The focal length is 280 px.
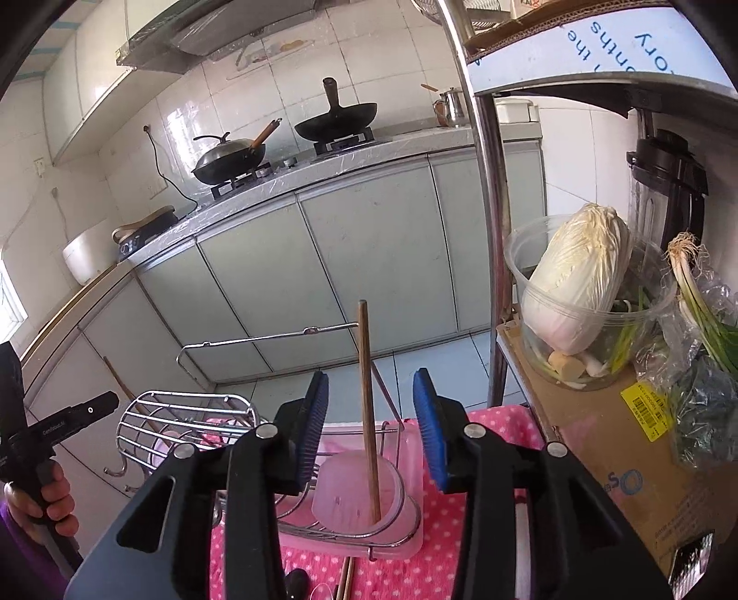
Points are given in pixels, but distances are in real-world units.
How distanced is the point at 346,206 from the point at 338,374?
681mm

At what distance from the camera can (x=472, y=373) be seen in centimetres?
98.5

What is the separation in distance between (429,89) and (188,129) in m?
1.192

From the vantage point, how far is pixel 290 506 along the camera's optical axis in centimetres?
26.8

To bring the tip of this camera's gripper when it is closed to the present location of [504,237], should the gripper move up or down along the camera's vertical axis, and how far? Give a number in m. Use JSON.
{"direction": "up", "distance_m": 0.130}

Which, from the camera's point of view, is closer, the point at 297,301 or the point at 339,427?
the point at 339,427

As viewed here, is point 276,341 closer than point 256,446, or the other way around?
point 256,446

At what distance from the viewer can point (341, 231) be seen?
83.8 cm

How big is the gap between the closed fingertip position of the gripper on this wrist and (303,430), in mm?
54

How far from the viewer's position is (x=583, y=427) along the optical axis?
0.245m

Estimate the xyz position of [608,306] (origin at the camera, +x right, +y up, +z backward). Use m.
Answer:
(0.272, -0.002, -0.241)

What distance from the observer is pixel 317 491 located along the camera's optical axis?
0.160 m

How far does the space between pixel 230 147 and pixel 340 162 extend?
0.514 m

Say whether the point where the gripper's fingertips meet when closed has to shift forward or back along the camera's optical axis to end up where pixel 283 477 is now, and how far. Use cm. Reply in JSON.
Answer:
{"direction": "back", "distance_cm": 6.7}

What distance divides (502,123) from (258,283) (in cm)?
96.1

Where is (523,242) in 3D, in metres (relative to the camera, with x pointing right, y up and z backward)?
(0.208, 0.085, -0.341)

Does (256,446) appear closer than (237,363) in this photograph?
Yes

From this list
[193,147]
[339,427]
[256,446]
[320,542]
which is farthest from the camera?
[193,147]

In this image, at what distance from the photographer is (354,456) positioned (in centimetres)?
17.7

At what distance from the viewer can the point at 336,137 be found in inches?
35.28

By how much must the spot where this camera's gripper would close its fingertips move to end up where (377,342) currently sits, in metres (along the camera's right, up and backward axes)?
(0.028, -0.110, -0.973)

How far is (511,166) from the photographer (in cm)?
72.0

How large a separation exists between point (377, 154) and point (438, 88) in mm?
726

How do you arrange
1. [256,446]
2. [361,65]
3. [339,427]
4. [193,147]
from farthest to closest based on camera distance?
[193,147] > [361,65] > [339,427] > [256,446]

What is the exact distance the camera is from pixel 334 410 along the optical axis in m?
1.014

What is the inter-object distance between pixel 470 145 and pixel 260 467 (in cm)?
86.5

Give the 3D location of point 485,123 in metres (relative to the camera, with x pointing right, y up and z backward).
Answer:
(0.141, 0.221, -0.277)
